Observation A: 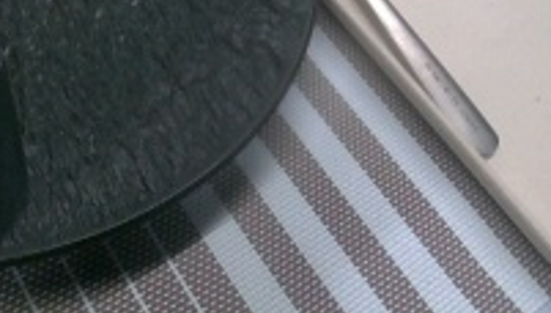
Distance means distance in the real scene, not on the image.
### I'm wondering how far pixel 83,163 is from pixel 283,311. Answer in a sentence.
Measured in 3D, the distance from pixel 283,311 to pixel 83,163 is 0.07 m.

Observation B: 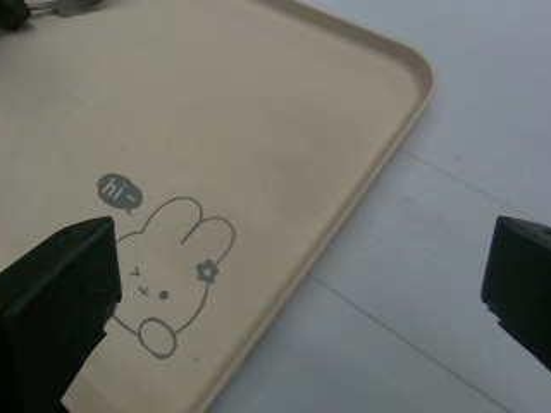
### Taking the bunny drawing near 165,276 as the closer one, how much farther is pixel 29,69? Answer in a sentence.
In this image, pixel 29,69 is behind the bunny drawing near 165,276 by roughly 0.08 m.

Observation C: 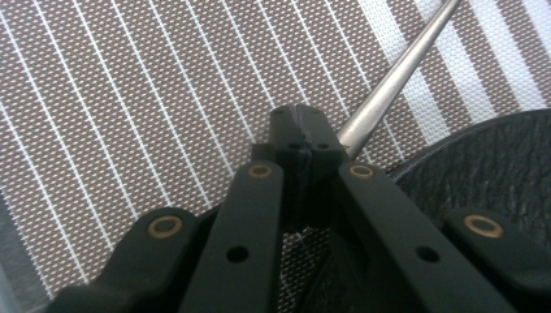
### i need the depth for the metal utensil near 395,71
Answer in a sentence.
The estimated depth of the metal utensil near 395,71 from the camera is 0.11 m.

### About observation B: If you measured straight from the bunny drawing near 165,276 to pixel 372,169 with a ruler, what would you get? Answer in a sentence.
The bunny drawing near 165,276 and pixel 372,169 sit about 0.13 m from each other.

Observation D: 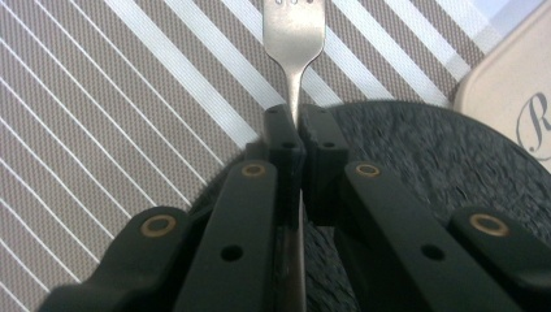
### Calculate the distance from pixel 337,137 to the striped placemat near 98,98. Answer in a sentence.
The 3D distance between pixel 337,137 and the striped placemat near 98,98 comes to 0.12 m.

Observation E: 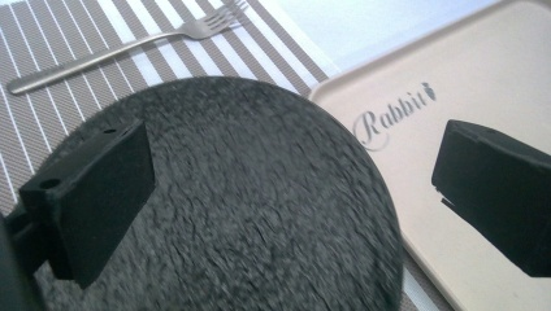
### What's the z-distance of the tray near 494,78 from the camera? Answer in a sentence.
Along the camera's viewing axis, the tray near 494,78 is 0.27 m out.

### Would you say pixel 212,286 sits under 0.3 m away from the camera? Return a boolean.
True

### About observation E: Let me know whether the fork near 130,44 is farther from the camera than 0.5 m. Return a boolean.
False

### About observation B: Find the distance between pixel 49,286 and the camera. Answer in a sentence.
Measured from the camera, pixel 49,286 is 0.06 m away.

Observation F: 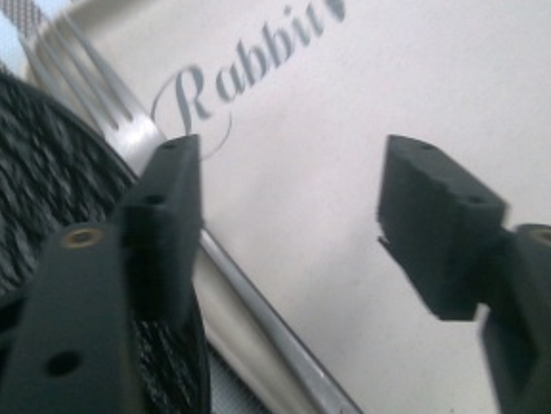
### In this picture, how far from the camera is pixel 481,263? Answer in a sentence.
Pixel 481,263 has a depth from the camera of 0.08 m.

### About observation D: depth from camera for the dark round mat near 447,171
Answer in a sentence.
The depth of the dark round mat near 447,171 is 0.13 m.

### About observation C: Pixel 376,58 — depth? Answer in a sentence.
From where the picture was taken, pixel 376,58 is about 0.11 m away.

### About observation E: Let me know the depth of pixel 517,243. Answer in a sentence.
Relative to the camera, pixel 517,243 sits at a depth of 0.07 m.

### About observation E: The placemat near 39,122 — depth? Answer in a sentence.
The placemat near 39,122 is at a depth of 0.19 m.

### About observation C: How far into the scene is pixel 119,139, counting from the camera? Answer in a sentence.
Looking through the camera, pixel 119,139 is about 0.10 m away.

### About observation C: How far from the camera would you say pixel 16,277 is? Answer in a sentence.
Along the camera's viewing axis, pixel 16,277 is 0.10 m out.

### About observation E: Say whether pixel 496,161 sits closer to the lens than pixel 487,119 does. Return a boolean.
True

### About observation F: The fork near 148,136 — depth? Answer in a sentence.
Along the camera's viewing axis, the fork near 148,136 is 0.15 m out.

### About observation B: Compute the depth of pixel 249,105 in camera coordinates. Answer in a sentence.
The picture puts pixel 249,105 at a depth of 0.24 m.

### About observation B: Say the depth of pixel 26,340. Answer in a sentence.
Relative to the camera, pixel 26,340 sits at a depth of 0.06 m.

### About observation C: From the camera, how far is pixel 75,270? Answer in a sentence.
Pixel 75,270 appears at a camera distance of 0.10 m.

